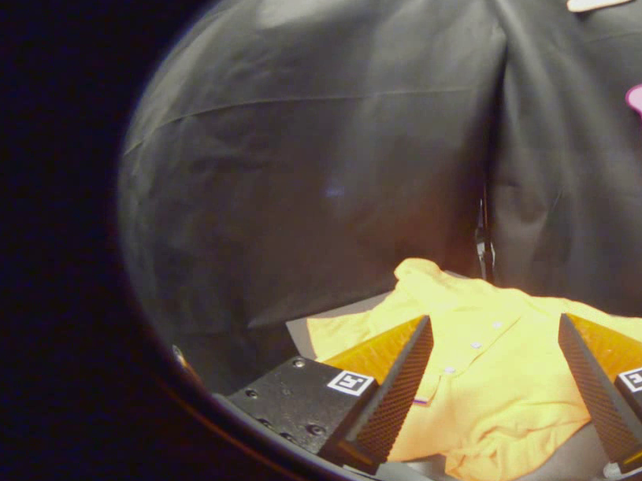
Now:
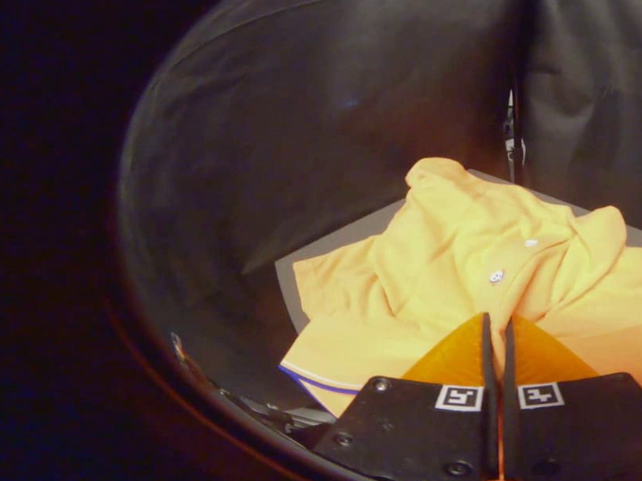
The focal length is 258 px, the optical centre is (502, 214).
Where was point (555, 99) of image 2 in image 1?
[517, 209]
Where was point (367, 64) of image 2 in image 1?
[367, 176]
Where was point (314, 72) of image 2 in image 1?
[325, 175]
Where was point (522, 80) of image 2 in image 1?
[490, 192]
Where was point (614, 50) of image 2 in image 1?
[563, 161]
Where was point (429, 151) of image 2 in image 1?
[414, 253]
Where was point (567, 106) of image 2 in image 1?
[526, 215]
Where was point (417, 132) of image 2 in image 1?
[403, 236]
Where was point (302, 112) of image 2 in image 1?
[313, 207]
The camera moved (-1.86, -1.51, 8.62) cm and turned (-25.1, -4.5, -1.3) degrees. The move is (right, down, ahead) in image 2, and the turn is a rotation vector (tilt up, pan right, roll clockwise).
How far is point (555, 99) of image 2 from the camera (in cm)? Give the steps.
Same point in image 1: (517, 209)
Lens distortion: too large to triangulate
Depth ≈ 42.3 cm
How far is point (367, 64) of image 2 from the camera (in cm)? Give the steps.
Same point in image 1: (367, 176)
Lens distortion: too large to triangulate
Depth ≈ 24.1 cm
